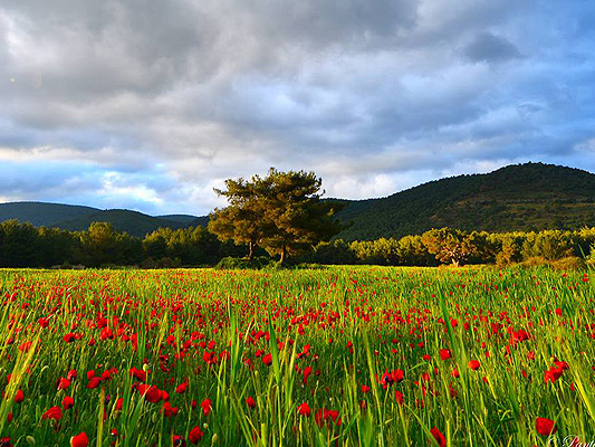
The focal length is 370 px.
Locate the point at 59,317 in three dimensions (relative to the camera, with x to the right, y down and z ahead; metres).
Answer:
(-2.89, 1.15, 4.46)

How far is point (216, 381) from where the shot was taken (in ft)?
9.99

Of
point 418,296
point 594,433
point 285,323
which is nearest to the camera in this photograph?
point 594,433

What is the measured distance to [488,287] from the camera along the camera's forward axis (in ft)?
28.5

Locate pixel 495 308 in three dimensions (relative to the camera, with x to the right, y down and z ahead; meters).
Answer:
(3.24, 1.41, 6.24)

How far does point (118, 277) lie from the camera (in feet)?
39.7

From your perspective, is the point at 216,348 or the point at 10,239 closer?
the point at 216,348

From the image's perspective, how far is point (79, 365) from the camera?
3.07 m

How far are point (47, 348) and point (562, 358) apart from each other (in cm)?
430

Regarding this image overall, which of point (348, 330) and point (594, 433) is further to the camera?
point (348, 330)

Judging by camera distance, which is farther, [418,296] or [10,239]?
[10,239]

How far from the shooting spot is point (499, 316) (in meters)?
5.67

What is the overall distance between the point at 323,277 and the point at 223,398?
9.81 meters

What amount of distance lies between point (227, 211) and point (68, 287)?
30818mm

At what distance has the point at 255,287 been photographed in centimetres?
986

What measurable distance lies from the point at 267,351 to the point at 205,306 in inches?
131

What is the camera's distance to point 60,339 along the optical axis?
366 cm

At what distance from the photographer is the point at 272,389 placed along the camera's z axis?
2.77 metres

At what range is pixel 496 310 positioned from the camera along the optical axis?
6.14 metres

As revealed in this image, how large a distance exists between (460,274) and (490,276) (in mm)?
1456

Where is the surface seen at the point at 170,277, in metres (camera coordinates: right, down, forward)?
(-4.24, 1.81, 12.30)

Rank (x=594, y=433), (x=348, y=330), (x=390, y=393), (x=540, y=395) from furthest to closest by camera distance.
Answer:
(x=348, y=330) → (x=390, y=393) → (x=540, y=395) → (x=594, y=433)

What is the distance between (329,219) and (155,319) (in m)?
32.1
